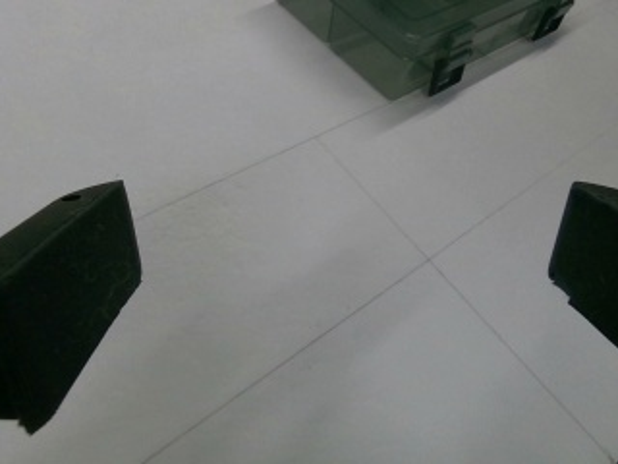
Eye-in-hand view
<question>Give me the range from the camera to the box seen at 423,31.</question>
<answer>230 mm</answer>
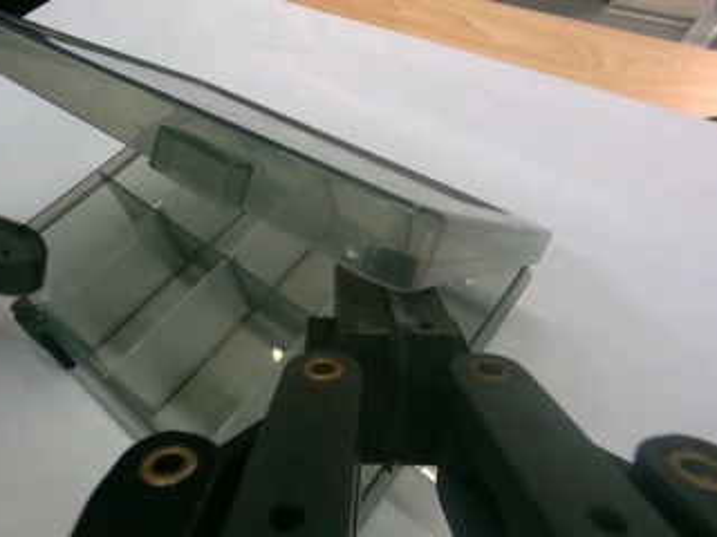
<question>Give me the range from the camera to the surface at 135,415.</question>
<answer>161 mm</answer>
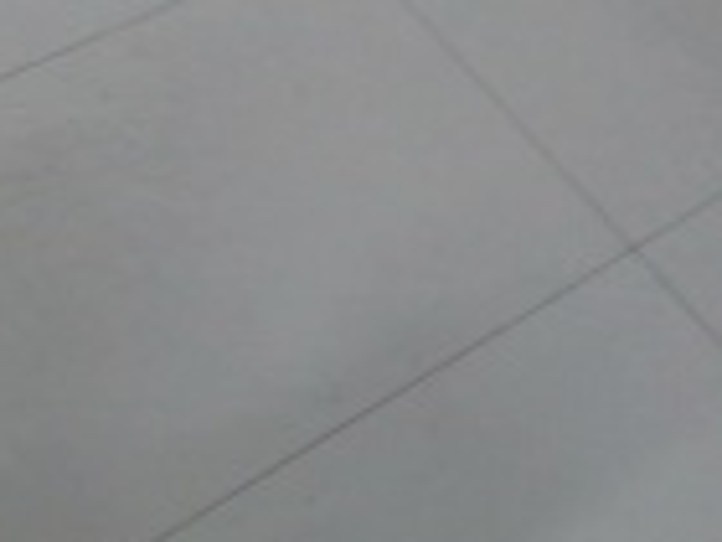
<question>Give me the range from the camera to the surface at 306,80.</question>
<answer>221 mm</answer>
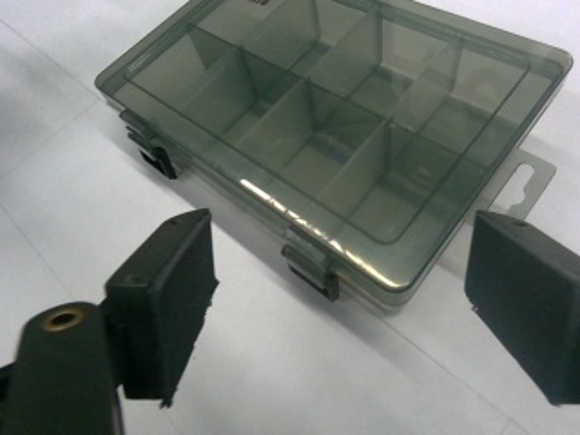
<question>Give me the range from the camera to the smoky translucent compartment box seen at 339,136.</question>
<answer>215 mm</answer>
